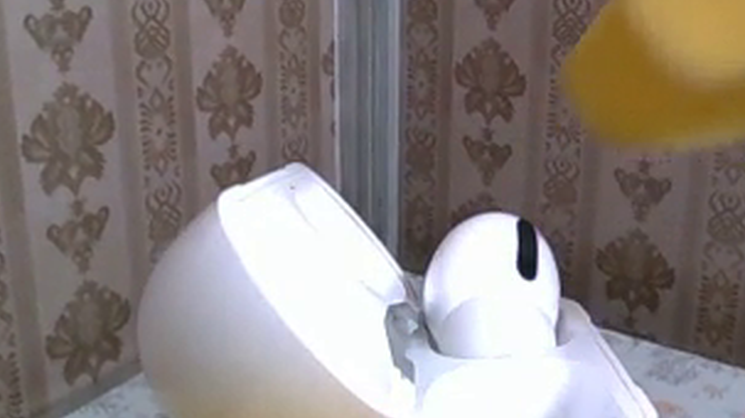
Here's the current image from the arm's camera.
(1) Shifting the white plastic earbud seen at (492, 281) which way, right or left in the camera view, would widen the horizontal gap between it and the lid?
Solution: right
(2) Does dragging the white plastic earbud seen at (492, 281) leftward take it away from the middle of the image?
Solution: no
